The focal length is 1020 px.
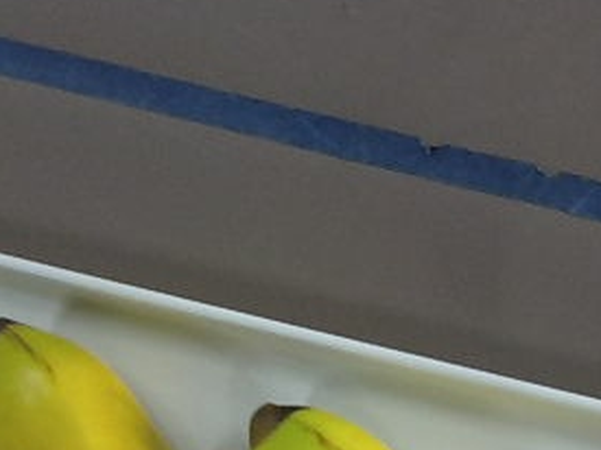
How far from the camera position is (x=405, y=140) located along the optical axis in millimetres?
261

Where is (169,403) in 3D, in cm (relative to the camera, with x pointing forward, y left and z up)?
(26.7, 3.3, -4.6)

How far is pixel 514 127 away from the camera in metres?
0.254

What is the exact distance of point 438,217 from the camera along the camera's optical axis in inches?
10.10

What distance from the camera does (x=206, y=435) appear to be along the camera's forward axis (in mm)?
264

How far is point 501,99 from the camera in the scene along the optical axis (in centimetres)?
25.6

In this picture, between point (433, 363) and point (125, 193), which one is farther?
point (125, 193)

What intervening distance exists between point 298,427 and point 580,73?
0.112 meters

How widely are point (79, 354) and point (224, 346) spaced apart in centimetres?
3.5

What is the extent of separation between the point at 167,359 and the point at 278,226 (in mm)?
44

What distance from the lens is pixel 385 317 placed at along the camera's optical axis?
257 mm

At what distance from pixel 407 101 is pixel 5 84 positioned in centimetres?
10.9

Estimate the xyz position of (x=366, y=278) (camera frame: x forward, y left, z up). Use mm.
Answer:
(259, -17, -14)

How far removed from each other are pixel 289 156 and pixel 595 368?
0.312 feet

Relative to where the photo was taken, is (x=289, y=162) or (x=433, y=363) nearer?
(x=433, y=363)

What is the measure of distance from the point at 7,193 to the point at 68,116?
0.085ft

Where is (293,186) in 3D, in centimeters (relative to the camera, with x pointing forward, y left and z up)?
(26.6, 0.2, 1.0)

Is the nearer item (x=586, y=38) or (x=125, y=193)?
(x=586, y=38)

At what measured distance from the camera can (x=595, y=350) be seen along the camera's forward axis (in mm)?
244

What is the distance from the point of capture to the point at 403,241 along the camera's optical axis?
258 millimetres

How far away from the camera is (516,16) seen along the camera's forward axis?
0.257 m
